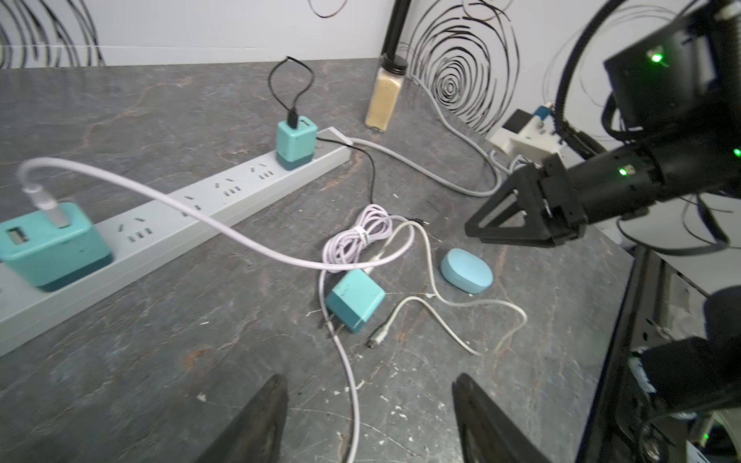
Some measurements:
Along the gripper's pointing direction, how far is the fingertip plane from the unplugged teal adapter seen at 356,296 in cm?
12.6 centimetres
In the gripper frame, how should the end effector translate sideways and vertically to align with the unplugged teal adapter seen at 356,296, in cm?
1.1 centimetres left / 6.7 centimetres down
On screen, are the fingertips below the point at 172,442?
No
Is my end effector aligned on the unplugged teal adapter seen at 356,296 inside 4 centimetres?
No
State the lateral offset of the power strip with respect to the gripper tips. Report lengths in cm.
18.3 centimetres left
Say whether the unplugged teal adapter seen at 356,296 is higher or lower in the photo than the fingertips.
Higher
